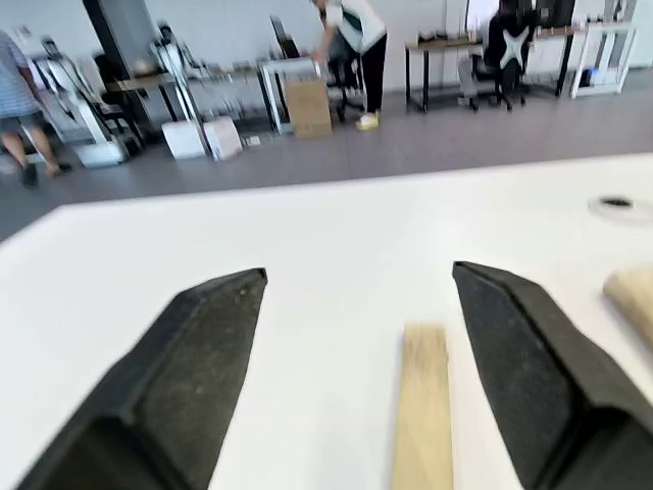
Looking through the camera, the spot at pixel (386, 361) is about 203 millimetres away.
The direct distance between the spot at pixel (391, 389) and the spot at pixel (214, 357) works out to 143 millimetres.
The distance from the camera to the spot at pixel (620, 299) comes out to 216 millimetres.
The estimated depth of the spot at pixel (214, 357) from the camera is 68 millimetres.
